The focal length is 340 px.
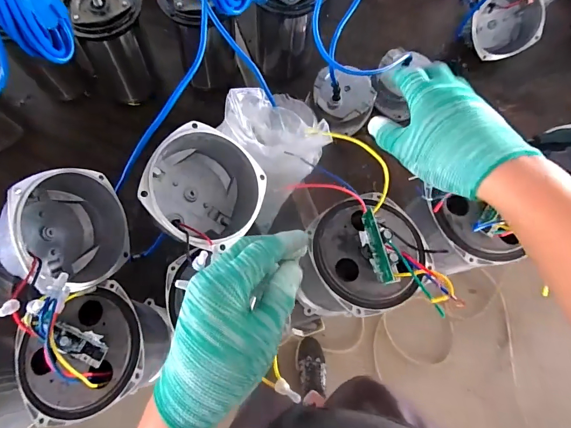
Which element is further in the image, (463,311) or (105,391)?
(463,311)

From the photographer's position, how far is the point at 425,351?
1420 millimetres

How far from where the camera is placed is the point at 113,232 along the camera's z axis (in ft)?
1.383

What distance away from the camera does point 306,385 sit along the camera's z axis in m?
1.273

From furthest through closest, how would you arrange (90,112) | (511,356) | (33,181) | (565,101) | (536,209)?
(511,356), (565,101), (90,112), (33,181), (536,209)

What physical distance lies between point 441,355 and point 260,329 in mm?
1415

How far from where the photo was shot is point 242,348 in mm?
235

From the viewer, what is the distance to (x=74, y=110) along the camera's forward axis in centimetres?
74.5

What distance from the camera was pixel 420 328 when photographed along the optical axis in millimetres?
1426

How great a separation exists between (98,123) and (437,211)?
75.9 cm

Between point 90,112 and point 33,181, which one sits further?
point 90,112

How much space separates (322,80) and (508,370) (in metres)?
1.328

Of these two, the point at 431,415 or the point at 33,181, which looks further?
the point at 431,415

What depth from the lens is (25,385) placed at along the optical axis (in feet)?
1.114

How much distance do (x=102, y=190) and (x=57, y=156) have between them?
22.27 inches

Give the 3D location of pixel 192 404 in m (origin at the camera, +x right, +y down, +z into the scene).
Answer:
(-0.064, 0.128, 0.231)

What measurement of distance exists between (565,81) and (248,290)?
0.964 m

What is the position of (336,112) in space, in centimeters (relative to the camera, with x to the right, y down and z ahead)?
(9.6, -19.8, 67.3)

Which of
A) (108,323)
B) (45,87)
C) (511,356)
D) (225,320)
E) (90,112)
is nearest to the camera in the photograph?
(225,320)

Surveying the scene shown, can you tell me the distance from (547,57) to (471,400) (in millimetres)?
1231

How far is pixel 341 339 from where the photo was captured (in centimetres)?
139.0

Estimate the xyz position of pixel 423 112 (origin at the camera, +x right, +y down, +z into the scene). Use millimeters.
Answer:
(119, -90, 313)

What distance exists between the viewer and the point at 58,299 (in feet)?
0.968
